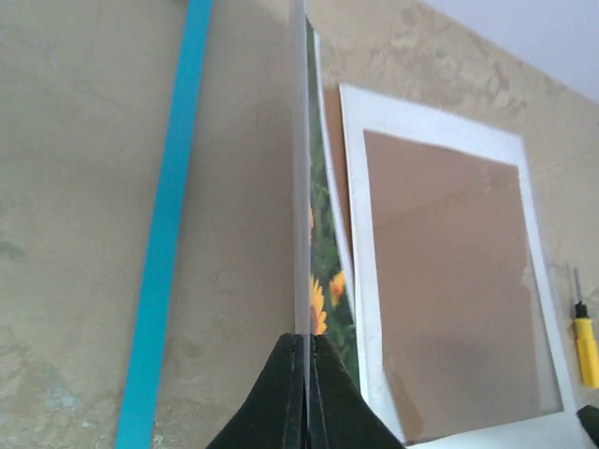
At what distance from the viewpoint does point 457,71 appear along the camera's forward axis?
0.496 meters

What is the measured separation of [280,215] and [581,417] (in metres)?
0.282

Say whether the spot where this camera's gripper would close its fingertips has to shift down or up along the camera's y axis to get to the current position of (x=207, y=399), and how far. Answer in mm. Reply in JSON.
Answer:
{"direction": "down", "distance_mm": 93}

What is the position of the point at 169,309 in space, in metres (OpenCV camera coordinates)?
(-0.097, 0.062, 0.270)

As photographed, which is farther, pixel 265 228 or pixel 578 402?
pixel 578 402

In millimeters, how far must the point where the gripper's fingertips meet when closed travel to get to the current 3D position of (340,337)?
225

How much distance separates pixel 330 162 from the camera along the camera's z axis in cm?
35.8

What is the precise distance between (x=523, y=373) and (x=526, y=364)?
12 mm

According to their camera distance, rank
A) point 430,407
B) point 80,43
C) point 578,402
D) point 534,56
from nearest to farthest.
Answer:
point 80,43, point 430,407, point 578,402, point 534,56

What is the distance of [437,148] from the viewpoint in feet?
1.422

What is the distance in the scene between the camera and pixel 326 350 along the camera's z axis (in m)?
0.079

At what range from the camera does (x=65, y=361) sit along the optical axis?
0.775 feet

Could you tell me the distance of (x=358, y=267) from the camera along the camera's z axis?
342 mm

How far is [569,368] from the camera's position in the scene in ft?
1.443

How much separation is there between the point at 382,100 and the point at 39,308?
0.374 meters

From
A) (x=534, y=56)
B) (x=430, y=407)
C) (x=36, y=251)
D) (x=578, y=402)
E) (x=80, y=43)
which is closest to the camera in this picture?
(x=36, y=251)

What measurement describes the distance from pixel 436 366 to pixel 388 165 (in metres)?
0.209

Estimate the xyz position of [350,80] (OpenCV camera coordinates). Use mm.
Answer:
(55, -161, 405)

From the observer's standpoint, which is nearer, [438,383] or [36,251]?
[36,251]

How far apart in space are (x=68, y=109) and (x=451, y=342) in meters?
0.400

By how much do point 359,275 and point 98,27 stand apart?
0.309 meters

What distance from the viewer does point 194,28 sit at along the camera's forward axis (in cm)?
33.3

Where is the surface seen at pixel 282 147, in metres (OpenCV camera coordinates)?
(-0.018, -0.074, 0.345)

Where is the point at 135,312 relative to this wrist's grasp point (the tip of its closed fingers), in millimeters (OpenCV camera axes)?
(-120, 29, 165)

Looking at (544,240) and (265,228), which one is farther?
(544,240)

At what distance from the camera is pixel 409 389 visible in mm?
334

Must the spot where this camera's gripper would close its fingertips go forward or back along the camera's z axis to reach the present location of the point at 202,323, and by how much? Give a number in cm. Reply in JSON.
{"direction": "forward", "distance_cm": 18.2}
